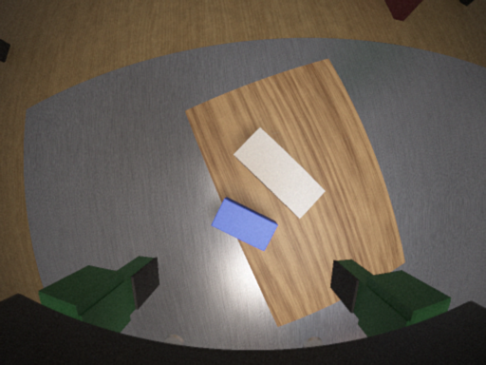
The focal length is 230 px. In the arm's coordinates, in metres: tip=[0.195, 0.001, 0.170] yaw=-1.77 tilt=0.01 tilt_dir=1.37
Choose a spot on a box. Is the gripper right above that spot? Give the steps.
Box: pixel (244, 223)
Spot straight below the gripper: (246, 234)
Error right in the picture ≈ -0.002 m
Error up in the picture ≈ 0.012 m
Picture right, in the arm's axes = (cos(yaw), sin(yaw)) = (cos(-1.77), sin(-1.77)) = (-0.198, -0.980)
Picture up, in the arm's axes = (-sin(yaw), cos(yaw)) = (0.980, -0.198)
Move = error right × picture right + error up × picture up = -0.002 × (-0.198, -0.980) + 0.012 × (0.980, -0.198) = (0.012, 0.000) m
New position = tip + move = (0.195, 0.001) + (0.012, 0.000) = (0.207, 0.001) m
Length of the move = √(0.012² + 0.000²) = 0.012 m
Lined up (within 0.02 m)? 0.012 < 0.02, so yes
